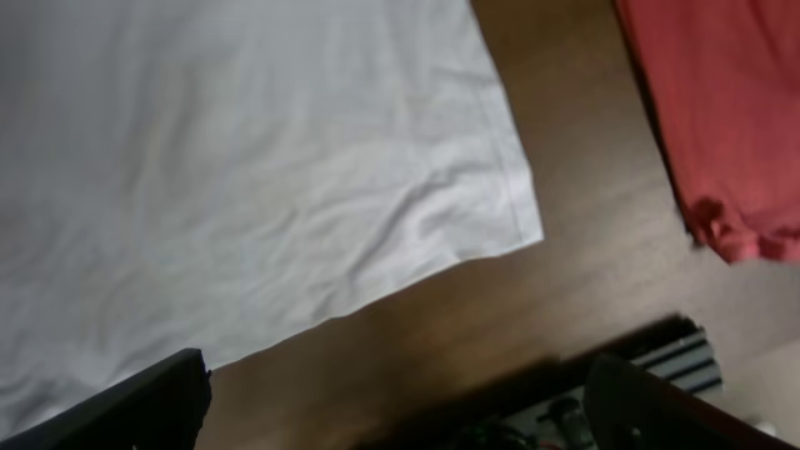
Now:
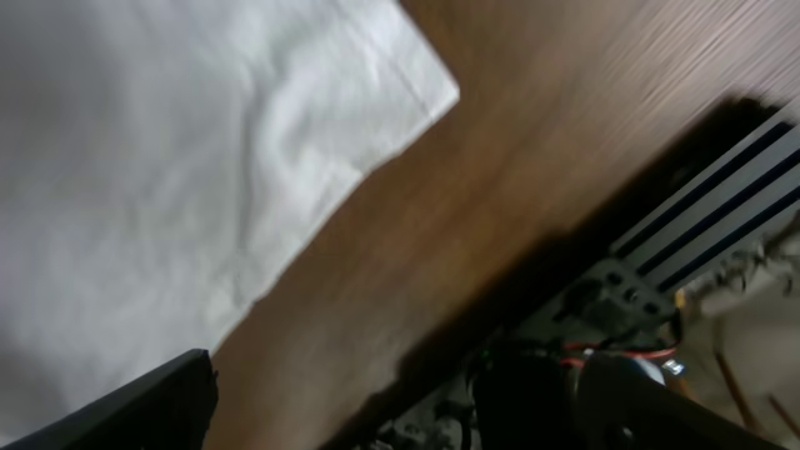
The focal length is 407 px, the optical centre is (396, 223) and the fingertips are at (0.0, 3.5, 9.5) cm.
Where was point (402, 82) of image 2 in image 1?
[513, 218]
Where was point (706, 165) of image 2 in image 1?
[656, 349]
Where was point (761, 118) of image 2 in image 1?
[691, 333]
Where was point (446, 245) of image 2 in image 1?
[481, 339]
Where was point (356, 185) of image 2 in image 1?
[453, 266]
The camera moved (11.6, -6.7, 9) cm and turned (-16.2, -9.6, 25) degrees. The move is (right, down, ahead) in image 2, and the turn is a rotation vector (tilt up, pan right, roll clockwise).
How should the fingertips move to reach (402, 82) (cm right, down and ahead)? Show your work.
Same point in image 1: (513, 218)
Lens distortion: small
With the camera's turn undone = (513, 218) rotated by (16.2, 9.6, -25) degrees = (558, 25)
Parallax in x = 558 - 402 = 156 px
Pixels from centre = 558 - 396 = 162 px
Depth = (focal length * move right - pixels from centre * move ahead) / parallax = (407 * 11.6 - 162 * 9) / 156 = (4721.2 - 1458) / 156 = 3263.2 / 156 = 20.9 cm
Right of the camera = (x - centre x) * depth / focal length = (402 - 396) * 20.9 / 407 = 0.3 cm
Down from the camera = (y - centre y) * depth / focal length = (82 - 223) * 20.9 / 407 = -7.2 cm
From the fingertips = (right, down, depth) - fingertips = (0.3, -7.2, 20.9) - (0.0, 3.5, 9.5) = (0.3, -10.7, 11.4) cm
Between the fingers? no
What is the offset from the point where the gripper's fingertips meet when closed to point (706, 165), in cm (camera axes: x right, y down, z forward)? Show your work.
Same point in image 1: (656, 349)
Lens distortion: small
With the camera's turn undone = (656, 349) rotated by (16.2, 9.6, -25) degrees = (769, 91)
Parallax in y = 91 - 165 = -74 px
Pixels from centre = 91 - 223 = -132 px
Depth = (focal length * move down - pixels from centre * move ahead) / parallax = (407 * (-6.7) - (-132) * 9) / (-74) = (-2726.9 - (-1188)) / (-74) = -1538.9 / (-74) = 20.8 cm
Right of the camera ≈ 16.1 cm
Down from the camera ≈ -3.0 cm
From the fingertips = (right, down, depth) - fingertips = (16.1, -3.0, 20.8) - (0.0, 3.5, 9.5) = (16.1, -6.5, 11.3) cm
Between the fingers? no
